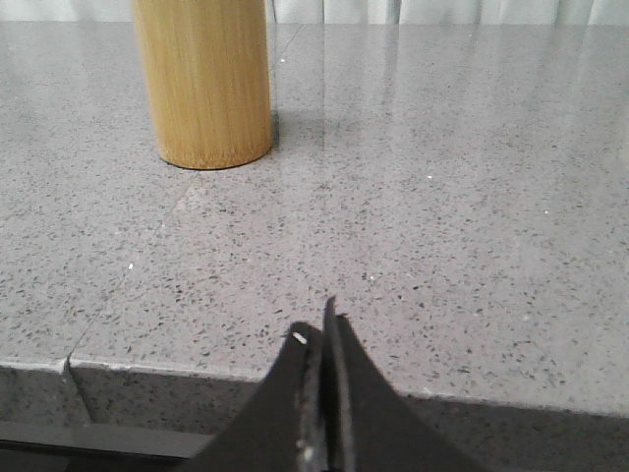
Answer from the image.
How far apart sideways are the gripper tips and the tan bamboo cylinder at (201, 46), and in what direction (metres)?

Left by 0.066 metres

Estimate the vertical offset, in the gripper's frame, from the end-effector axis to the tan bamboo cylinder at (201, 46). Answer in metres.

Up by 0.068 metres

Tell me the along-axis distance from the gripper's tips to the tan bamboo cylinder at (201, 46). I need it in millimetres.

195 millimetres

